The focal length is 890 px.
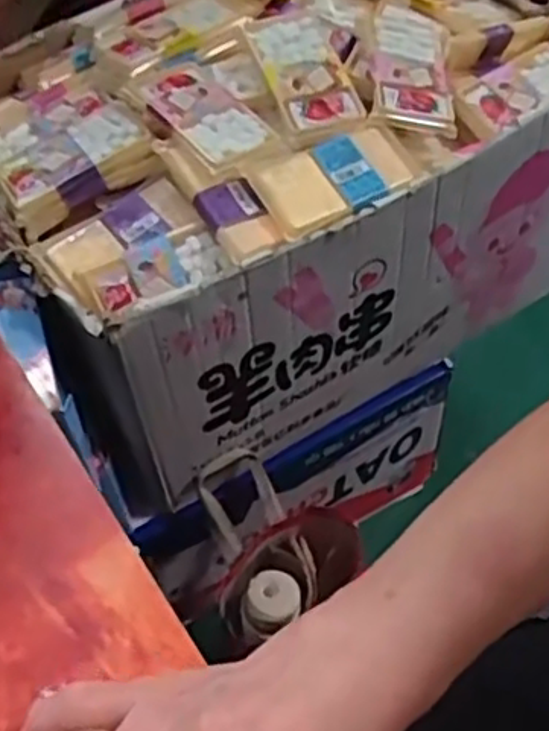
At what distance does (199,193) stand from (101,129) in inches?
4.97

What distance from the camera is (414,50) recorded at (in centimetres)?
81.3

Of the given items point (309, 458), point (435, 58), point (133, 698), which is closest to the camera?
point (133, 698)

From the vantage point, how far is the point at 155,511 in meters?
0.894

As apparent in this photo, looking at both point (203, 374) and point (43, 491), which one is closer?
point (43, 491)

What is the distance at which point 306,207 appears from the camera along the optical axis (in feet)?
2.339

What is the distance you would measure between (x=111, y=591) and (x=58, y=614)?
25mm

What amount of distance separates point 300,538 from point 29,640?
553 millimetres

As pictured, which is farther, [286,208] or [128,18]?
[128,18]

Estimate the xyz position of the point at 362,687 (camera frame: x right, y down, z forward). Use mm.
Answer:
(32, 116, 319)

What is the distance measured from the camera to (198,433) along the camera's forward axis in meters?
0.819

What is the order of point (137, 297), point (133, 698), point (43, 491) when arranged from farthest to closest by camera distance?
1. point (137, 297)
2. point (43, 491)
3. point (133, 698)

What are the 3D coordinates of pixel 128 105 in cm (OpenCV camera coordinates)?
(-12.6, -22.5, 77.9)

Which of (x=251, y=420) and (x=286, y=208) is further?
(x=251, y=420)

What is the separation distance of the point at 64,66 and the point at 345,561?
57.0cm

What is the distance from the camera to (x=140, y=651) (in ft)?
1.270

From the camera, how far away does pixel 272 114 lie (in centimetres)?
76.7

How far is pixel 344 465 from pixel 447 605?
69.4 cm

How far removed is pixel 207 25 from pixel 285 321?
0.297 m

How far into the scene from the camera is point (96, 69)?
2.691 ft

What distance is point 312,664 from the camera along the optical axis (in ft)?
1.058

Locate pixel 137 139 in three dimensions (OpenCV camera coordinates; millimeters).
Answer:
(-115, -191, 757)

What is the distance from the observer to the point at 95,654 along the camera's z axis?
0.389 meters
